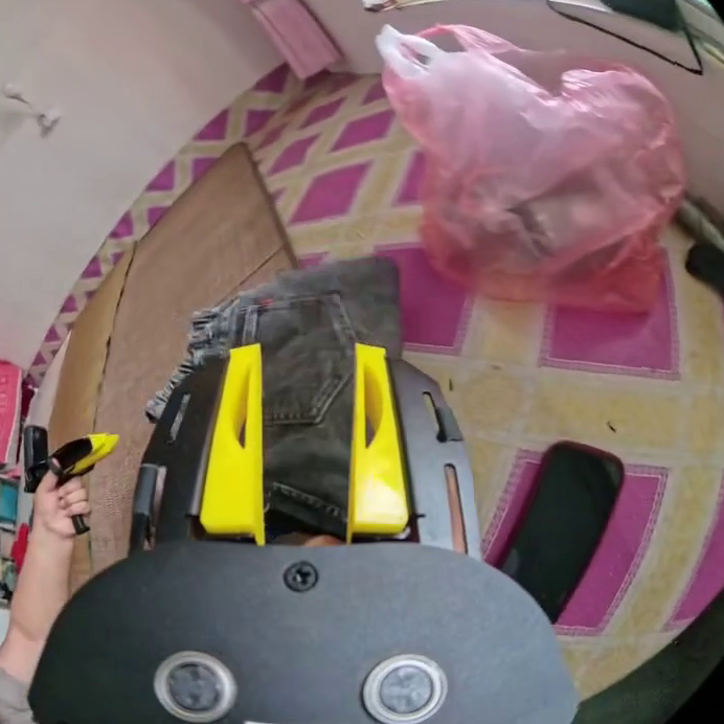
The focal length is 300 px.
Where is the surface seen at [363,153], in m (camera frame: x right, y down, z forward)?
(0.021, -0.504, 0.624)

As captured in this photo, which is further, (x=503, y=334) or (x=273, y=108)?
(x=273, y=108)

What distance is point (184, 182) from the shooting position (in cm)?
124.4

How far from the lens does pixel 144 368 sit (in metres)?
0.715

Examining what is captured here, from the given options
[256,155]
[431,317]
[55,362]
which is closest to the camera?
[431,317]

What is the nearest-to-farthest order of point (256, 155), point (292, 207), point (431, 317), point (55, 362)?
point (431, 317) < point (292, 207) < point (256, 155) < point (55, 362)

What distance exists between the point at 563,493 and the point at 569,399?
9.7cm

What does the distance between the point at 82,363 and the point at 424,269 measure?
1613 mm

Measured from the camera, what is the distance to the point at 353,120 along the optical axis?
726 mm

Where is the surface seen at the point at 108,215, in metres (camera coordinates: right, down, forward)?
(-1.408, -0.841, 1.155)

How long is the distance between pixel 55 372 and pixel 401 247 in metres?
2.423

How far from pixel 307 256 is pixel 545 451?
0.508 meters

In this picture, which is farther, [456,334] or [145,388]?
[145,388]

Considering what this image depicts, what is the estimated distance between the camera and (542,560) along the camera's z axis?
227 mm

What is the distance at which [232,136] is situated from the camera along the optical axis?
3.841 ft

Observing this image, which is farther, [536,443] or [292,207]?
[292,207]

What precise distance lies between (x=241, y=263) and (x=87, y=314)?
158.5 centimetres

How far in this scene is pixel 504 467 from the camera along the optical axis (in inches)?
11.41

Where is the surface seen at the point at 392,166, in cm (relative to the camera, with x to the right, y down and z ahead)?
(7.8, -40.7, 55.2)

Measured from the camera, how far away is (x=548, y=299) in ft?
1.072

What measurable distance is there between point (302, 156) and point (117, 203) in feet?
4.122

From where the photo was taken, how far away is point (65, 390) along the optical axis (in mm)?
1097

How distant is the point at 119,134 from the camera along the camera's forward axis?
0.882 m
